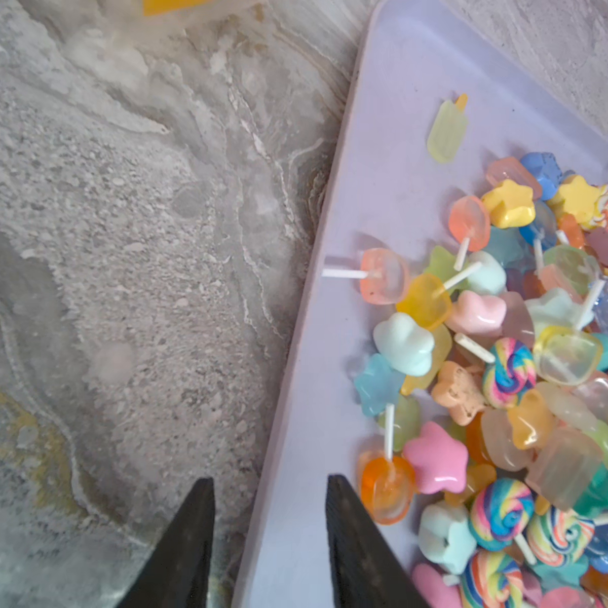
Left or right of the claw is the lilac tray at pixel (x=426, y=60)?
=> Right!
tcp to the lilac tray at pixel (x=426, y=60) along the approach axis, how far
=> About 13.1 centimetres along the axis.
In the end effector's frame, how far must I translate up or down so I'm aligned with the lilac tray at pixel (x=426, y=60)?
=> Move the gripper 11.0 centimetres up.
